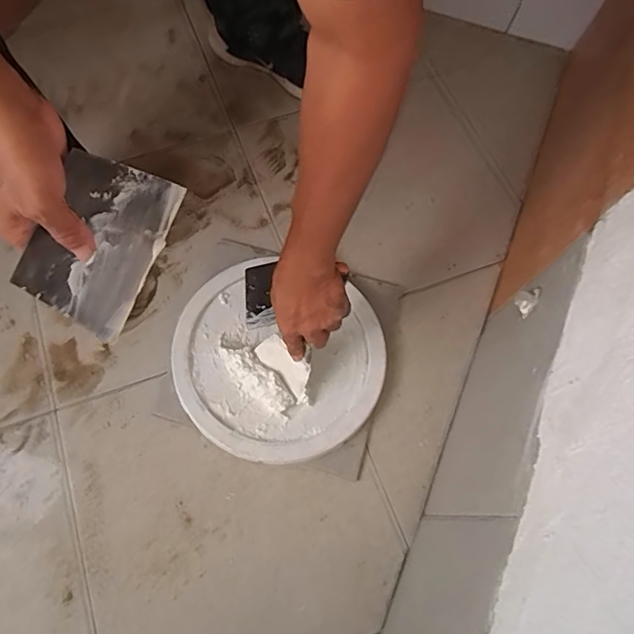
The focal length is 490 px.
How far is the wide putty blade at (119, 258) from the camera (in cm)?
41.2
